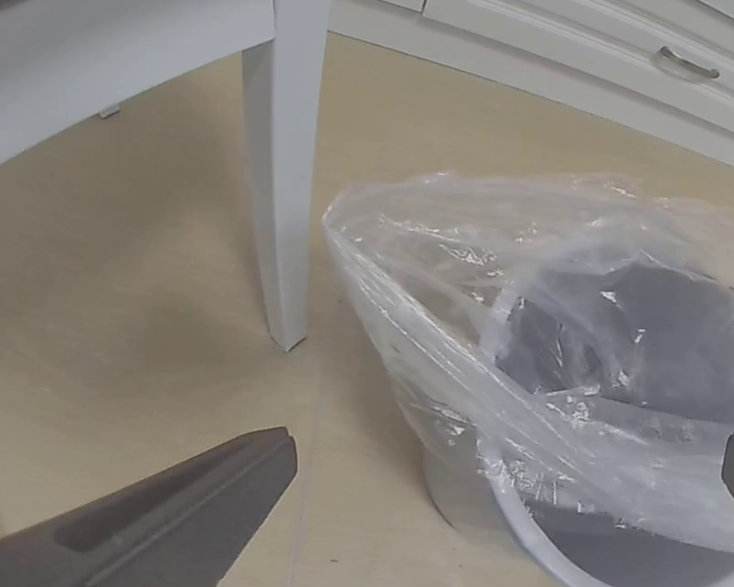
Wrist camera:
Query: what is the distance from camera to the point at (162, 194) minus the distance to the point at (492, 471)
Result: About 31.1 cm.
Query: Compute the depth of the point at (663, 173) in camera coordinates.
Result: About 65.2 cm.
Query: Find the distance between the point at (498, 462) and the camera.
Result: About 21.0 cm.
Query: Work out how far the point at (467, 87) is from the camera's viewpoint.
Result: About 66.6 cm.
